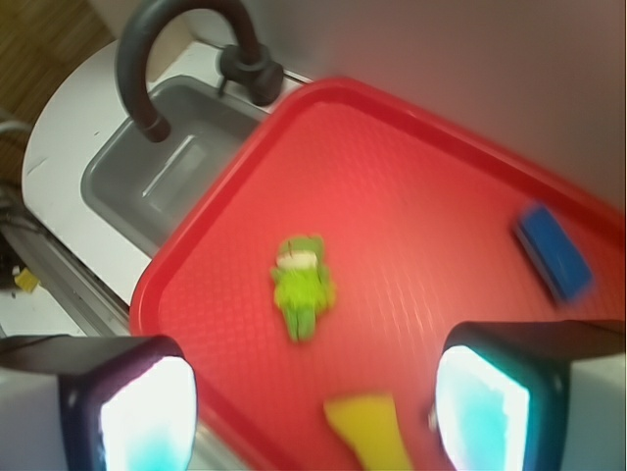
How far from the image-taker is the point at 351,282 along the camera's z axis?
0.26 metres

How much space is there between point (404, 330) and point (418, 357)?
22mm

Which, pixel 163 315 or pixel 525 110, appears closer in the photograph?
pixel 525 110

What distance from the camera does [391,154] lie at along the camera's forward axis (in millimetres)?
283

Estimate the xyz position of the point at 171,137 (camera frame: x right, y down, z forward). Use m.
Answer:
(-0.131, -0.106, 0.332)

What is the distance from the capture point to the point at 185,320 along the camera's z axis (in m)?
0.27

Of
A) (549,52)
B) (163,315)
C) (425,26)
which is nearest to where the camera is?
(549,52)

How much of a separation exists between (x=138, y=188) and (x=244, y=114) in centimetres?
13.0

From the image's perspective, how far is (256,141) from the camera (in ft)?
0.97

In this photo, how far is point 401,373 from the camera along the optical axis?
0.23 metres

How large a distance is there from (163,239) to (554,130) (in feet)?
1.09

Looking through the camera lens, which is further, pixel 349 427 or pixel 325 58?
pixel 325 58

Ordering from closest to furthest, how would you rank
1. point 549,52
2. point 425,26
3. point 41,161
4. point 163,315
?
point 549,52 < point 425,26 < point 163,315 < point 41,161

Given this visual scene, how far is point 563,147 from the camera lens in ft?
0.74

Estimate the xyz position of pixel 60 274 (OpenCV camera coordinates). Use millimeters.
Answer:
(-234, 33, 304)

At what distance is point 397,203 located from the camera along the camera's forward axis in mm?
269

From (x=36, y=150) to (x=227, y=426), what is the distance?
0.38 m

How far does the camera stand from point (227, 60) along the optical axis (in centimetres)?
29.2

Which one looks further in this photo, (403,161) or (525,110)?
(403,161)

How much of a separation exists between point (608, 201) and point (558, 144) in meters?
0.06

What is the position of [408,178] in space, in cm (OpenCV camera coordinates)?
(9.4, -5.3, 27.4)

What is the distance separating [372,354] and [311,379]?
0.05 metres

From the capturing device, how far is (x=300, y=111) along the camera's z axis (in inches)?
12.10
